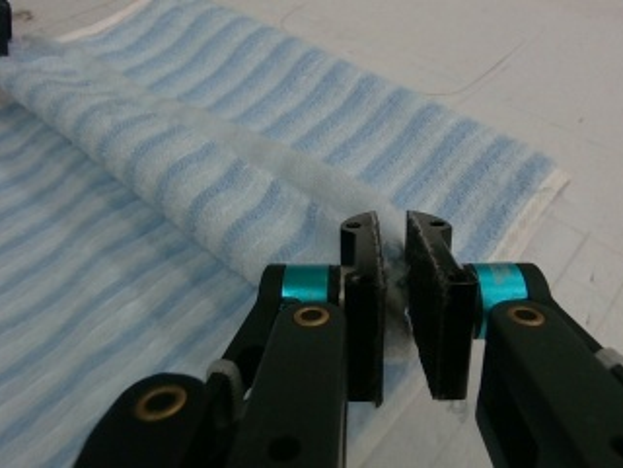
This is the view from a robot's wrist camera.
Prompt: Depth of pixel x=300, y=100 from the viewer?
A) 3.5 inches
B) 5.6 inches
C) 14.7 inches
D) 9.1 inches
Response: D) 9.1 inches

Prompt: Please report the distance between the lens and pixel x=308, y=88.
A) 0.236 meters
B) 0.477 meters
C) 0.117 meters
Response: A) 0.236 meters

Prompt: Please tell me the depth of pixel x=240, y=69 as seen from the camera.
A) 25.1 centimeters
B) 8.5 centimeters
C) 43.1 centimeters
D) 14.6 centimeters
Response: A) 25.1 centimeters

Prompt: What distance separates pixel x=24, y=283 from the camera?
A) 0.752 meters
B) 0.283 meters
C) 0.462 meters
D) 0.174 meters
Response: D) 0.174 meters

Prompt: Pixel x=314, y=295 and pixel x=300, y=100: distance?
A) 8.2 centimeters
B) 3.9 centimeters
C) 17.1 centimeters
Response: C) 17.1 centimeters

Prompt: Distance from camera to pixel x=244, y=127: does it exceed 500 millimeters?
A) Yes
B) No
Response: B) No

